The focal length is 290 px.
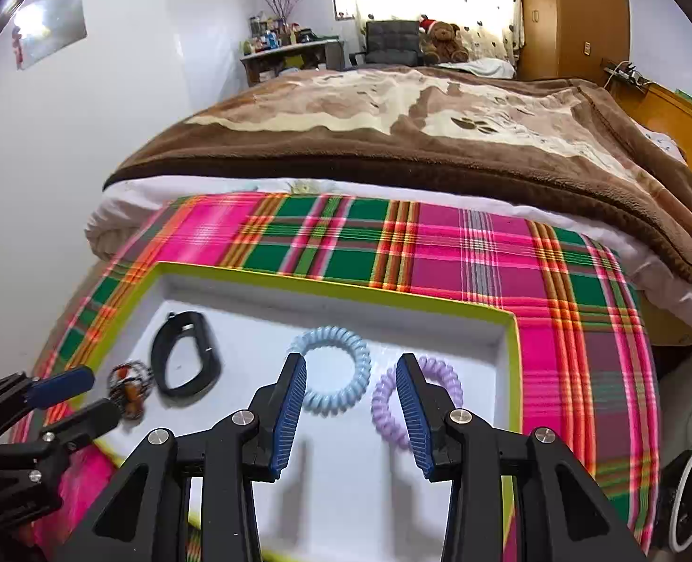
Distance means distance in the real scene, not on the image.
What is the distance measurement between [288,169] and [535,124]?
80.6cm

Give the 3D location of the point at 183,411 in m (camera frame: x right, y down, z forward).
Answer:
(-0.107, 0.084, 0.154)

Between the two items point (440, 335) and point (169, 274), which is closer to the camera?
point (440, 335)

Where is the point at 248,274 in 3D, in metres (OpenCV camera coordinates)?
(-0.067, -0.005, 0.191)

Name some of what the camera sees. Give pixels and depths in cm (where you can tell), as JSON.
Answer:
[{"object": "dark beaded bracelet", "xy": [130, 388]}, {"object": "pale blue spiral hair tie", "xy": [337, 374]}, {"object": "brown blanket", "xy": [398, 129], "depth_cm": 55.7}, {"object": "lilac spiral hair tie", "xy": [385, 413]}, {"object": "plaid cloth", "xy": [469, 256], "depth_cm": 22.1}, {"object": "black wristband", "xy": [186, 355], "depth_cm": 18.4}]

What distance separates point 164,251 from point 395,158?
0.324m

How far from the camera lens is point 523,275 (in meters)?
0.201

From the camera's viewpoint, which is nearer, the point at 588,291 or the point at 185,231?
the point at 588,291

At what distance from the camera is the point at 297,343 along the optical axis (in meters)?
0.176

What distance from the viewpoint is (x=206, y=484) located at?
0.049 m

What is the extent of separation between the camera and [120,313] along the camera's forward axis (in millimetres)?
181

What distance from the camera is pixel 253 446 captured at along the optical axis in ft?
0.221

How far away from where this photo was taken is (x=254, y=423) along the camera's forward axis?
0.238 ft

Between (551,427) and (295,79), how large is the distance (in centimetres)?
153.1

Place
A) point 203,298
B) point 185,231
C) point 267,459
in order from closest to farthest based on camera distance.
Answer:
point 267,459 → point 203,298 → point 185,231

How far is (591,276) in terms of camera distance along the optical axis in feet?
0.619

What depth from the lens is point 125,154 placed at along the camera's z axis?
106.7cm

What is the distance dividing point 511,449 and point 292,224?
25.3 centimetres
